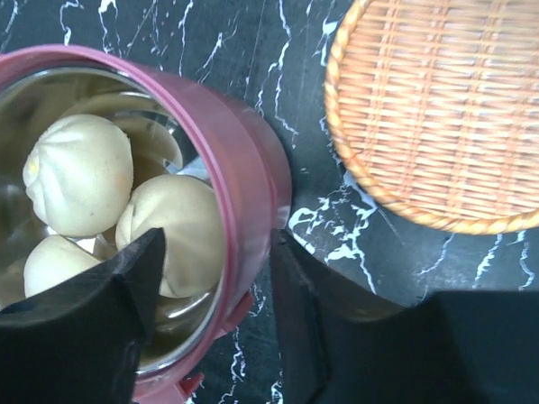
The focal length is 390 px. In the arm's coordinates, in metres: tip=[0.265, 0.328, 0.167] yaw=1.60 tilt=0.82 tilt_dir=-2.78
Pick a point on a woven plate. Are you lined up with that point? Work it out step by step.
Woven plate: pixel (471, 83)
Spot straight below the gripper: (283, 197)
Error right in the image ≈ 0.115 m
Error up in the image ≈ 0.074 m
Image right, in the arm's axes = (cos(yaw), sin(yaw)) = (cos(1.60), sin(1.60)) = (-0.029, 1.000)
Image up, in the arm's axes = (-sin(yaw), cos(yaw)) = (-1.000, -0.029)
Move = error right * image right + error up * image up = 0.115 * (-0.029, 1.000) + 0.074 * (-1.000, -0.029) = (-0.077, 0.113) m
New position = tip + move = (0.265, 0.328) + (-0.077, 0.113) = (0.188, 0.441) m
Distance to move = sqrt((-0.077)^2 + 0.113^2) = 0.137 m
Lined up (within 0.02 m)? 0.137 >= 0.02, so no
